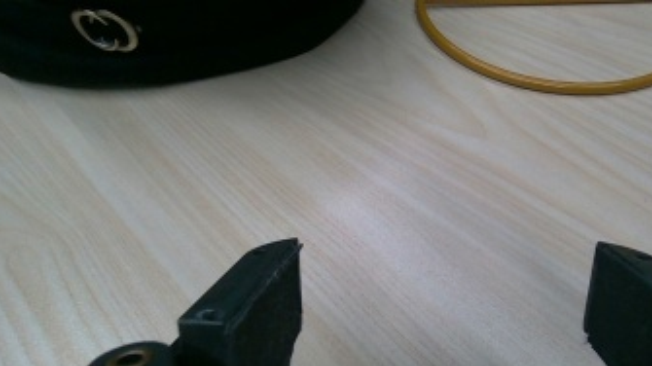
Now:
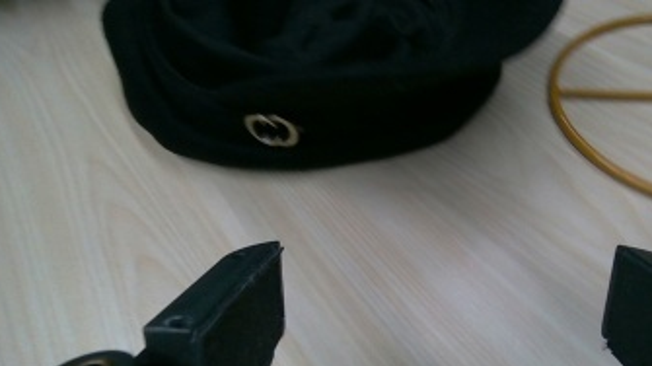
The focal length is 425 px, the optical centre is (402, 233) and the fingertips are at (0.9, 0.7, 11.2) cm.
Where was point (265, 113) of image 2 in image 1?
[94, 8]
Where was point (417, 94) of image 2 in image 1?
out of view
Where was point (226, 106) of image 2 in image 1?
[51, 3]
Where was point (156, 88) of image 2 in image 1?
out of view
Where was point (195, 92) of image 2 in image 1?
out of view
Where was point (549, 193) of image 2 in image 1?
[412, 88]
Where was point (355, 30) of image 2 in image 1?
out of view
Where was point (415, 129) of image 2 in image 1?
[275, 36]
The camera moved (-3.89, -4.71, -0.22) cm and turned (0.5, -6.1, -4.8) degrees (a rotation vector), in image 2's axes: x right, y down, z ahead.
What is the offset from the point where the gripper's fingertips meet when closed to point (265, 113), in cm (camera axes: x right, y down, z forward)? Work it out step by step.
Same point in image 1: (94, 8)
Lens distortion: small
With the camera's turn undone = (94, 8) rotated by (-0.5, 6.1, 4.8) degrees = (177, 6)
Shift in y = 6 - 113 = -107 px
Pixels from centre = 6 - 233 = -227 px
Depth = (focal length * move down - pixels from centre * move ahead) / shift = (425 * (-4.71) - (-227) * (-0.22)) / (-107) = (-2001.75 - 49.94) / (-107) = -2051.69 / (-107) = 19.2 cm
Right of the camera = (x - centre x) * depth / focal length = (265 - 402) * 19.2 / 425 = -6.2 cm
Down from the camera = (y - centre y) * depth / focal length = (113 - 233) * 19.2 / 425 = -5.4 cm
From the fingertips = (right, down, depth) - fingertips = (-6.2, -5.4, 19.2) - (0.9, 0.7, 11.2) = (-7.1, -6.1, 8.0) cm
Between the fingers? no
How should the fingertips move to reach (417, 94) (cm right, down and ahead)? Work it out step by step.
Same point in image 1: out of view, so can't triangulate
Estimated depth ~ 20.4 cm
Right of the camera = (x - centre x) * depth / focal length = (417 - 402) * 20.4 / 425 = 0.7 cm
Down from the camera = (y - centre y) * depth / focal length = (94 - 233) * 20.4 / 425 = -6.7 cm
From the fingertips = (right, down, depth) - fingertips = (0.7, -6.7, 20.4) - (0.9, 0.7, 11.2) = (-0.2, -7.4, 9.2) cm
Between the fingers? no
